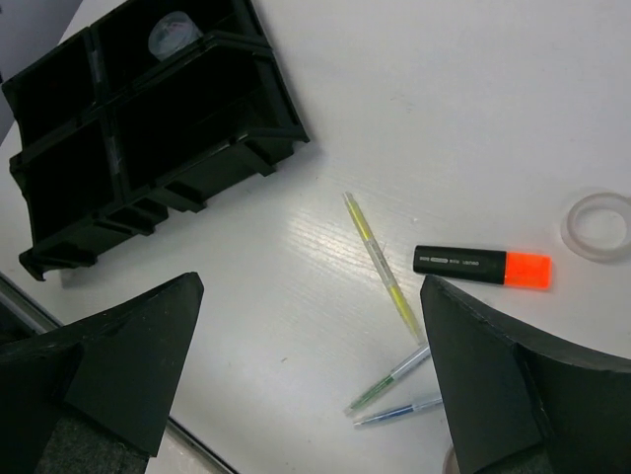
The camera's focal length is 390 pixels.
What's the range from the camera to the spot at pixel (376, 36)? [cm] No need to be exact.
41 cm
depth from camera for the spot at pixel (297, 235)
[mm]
384 mm
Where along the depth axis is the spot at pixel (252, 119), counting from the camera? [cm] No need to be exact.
43 cm
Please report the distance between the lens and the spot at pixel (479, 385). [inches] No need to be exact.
4 in
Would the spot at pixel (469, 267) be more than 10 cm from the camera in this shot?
Yes
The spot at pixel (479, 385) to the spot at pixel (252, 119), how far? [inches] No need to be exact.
16 in
